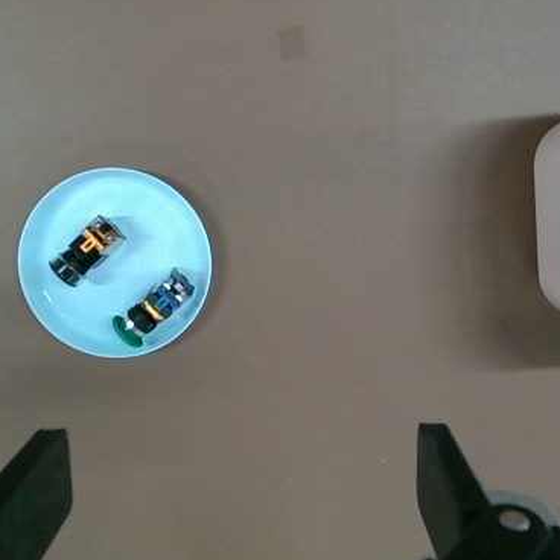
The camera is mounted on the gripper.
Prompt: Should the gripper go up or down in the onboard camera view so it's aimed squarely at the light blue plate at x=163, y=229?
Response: Up.

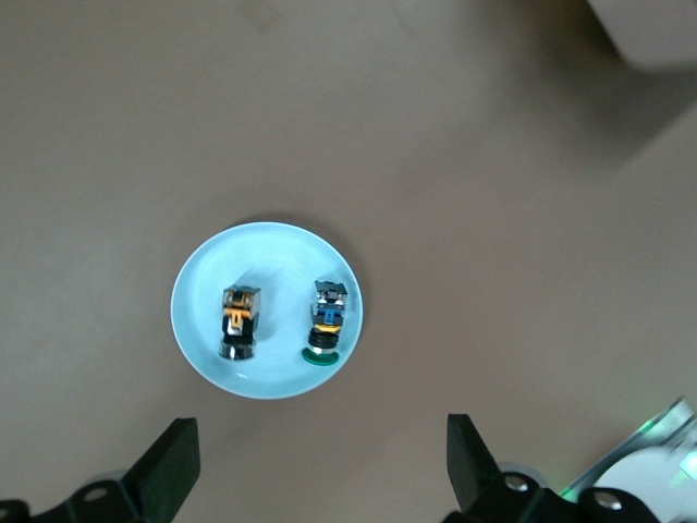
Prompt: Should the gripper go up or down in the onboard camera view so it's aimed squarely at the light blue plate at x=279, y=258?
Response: Up.

